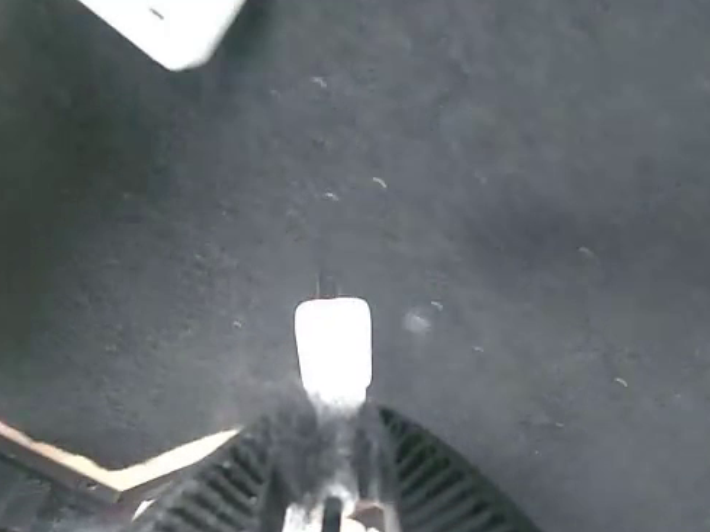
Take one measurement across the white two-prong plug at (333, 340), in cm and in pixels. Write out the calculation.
Actual size ≈ 2.2 cm
Edges: (332, 298), (336, 410)
Size in pixels = √((336 - 332)² + (410 - 298)²) = 112 px
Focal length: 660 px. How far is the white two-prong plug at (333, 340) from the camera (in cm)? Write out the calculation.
Distance = focal length · actual size / size in pixels = 660 · 2.2 / 112 = 13.0 cm
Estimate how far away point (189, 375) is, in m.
0.219
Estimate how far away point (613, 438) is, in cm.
22.1
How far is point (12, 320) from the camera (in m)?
0.212
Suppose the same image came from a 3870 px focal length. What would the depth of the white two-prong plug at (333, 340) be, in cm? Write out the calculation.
Distance = focal length · actual size / size in pixels = 3870 · 2.2 / 112 = 76.0 cm
